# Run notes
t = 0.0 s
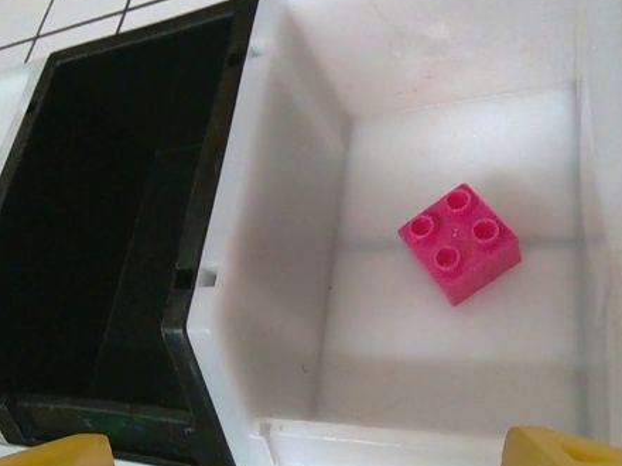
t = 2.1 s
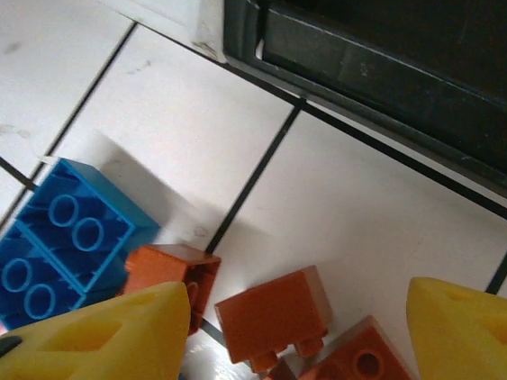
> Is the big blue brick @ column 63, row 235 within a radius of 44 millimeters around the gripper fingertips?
no
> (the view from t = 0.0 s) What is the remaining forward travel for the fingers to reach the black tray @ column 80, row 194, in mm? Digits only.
190
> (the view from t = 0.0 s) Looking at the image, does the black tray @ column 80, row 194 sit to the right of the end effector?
no
